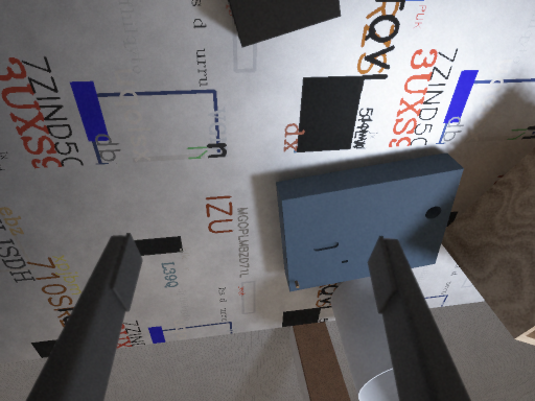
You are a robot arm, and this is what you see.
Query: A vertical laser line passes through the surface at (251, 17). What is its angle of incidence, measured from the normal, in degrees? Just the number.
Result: 0
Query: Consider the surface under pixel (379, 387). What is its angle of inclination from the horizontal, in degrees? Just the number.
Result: 88
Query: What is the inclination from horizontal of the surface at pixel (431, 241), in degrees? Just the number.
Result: 0
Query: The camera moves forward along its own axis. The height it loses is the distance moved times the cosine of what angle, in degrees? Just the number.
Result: 39
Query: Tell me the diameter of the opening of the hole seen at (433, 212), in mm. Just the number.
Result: 19
